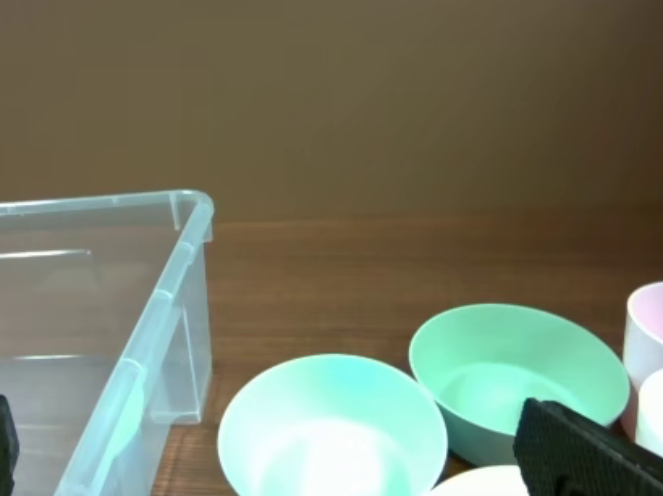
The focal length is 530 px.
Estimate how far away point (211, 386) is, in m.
0.377
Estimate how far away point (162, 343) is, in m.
0.237
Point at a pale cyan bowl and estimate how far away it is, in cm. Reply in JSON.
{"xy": [333, 432], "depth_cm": 32.6}
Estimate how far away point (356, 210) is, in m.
0.628
